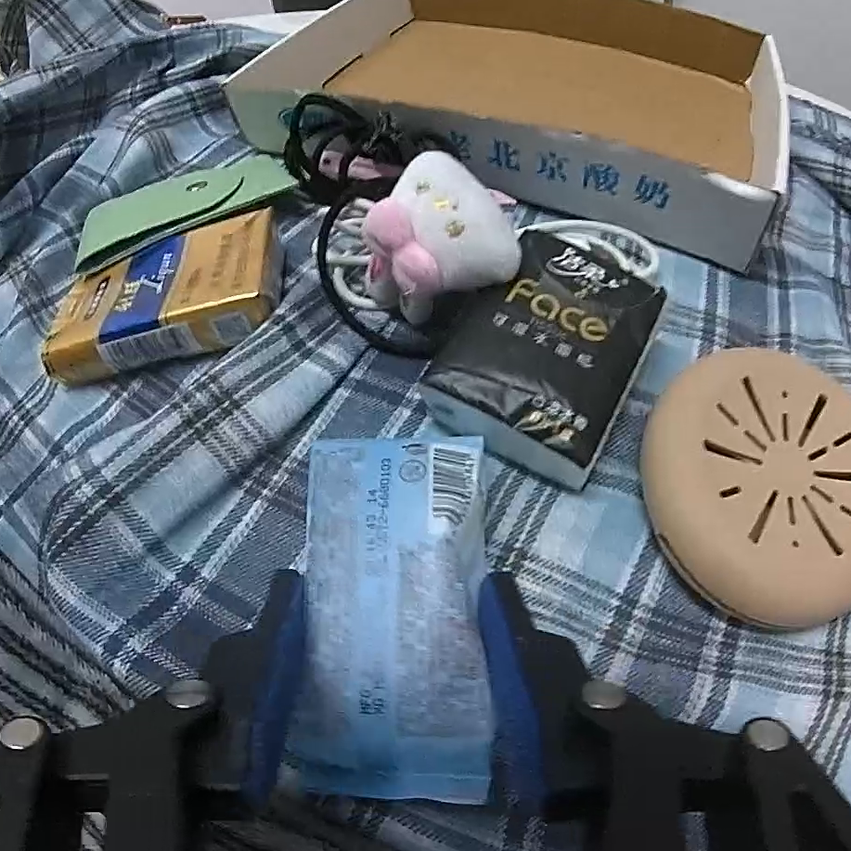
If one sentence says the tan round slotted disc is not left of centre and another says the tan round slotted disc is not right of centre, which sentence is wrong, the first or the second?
the second
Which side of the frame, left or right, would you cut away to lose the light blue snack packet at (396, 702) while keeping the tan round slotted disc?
left
